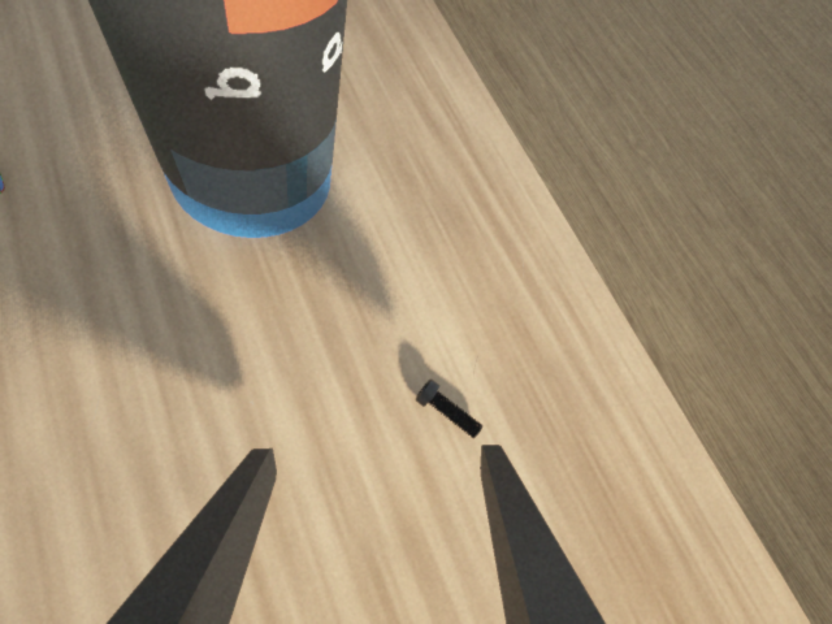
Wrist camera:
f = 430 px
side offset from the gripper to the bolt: 0.021 m to the right
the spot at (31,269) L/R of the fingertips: left
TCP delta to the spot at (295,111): 0.021 m to the left, 0.086 m up, 0.034 m forward
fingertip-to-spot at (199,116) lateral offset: 0.043 m to the left
